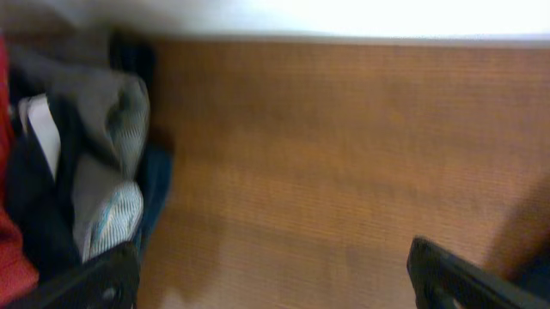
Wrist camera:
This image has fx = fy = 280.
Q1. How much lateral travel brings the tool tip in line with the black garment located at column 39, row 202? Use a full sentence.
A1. The sideways correction needed to align the end effector with the black garment located at column 39, row 202 is 14.3 cm to the left.

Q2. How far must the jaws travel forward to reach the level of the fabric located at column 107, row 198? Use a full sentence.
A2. The axial distance from the jaws to the fabric located at column 107, row 198 is 7.3 cm.

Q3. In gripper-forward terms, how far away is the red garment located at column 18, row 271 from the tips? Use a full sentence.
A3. The axial distance from the jaws to the red garment located at column 18, row 271 is 3.1 cm.

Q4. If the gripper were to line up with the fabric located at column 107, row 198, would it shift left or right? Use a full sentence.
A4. Compared with the jaws, the fabric located at column 107, row 198 is off to the left.

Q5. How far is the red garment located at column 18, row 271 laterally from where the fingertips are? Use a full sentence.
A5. With respect to the gripper tips, the lateral displacement of the red garment located at column 18, row 271 is 13.2 cm to the left.

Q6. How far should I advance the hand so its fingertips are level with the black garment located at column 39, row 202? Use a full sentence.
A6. Only counting the approach direction, the black garment located at column 39, row 202 is forward of the fingertip plane by 6.7 cm.

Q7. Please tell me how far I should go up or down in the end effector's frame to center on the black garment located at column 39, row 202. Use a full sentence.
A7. The TCP, moving up or down in gripper coordinates to center on the black garment located at column 39, row 202, needs to go 2.8 cm down.

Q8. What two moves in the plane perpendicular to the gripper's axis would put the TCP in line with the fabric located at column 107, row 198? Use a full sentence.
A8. The sideways and vertical offset from the gripper's axis to the fabric located at column 107, row 198 is 10.5 cm to the left and 2.9 cm down.

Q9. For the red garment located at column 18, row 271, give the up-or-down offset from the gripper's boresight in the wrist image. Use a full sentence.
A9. In the wrist camera image, the vertical offset of the red garment located at column 18, row 271 from the gripper's pointing line is 4.5 cm down.

